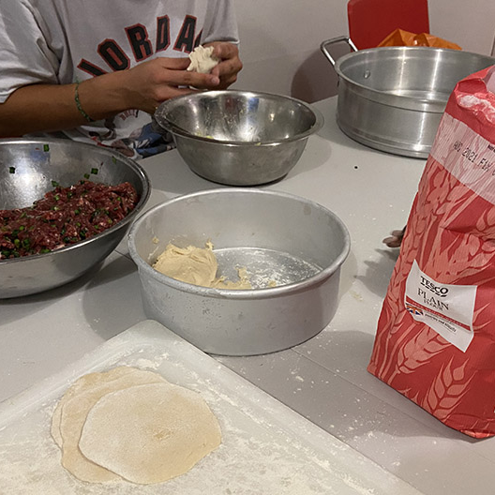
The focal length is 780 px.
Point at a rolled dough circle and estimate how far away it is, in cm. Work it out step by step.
Position in the image: (149, 431)
Edges: (80, 439), (218, 426)
Size in pixels = √((218 − 80)² + (439 − 426)²) = 139 px
Actual size ≈ 9.6 cm
Distance = focal length × actual size / size in pixels = 780 × 9.6 / 139 = 53.9 cm
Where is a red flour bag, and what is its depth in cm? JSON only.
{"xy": [487, 252], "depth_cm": 49.5}
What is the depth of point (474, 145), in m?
0.486
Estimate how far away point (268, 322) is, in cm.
60.2
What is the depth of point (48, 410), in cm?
55.0
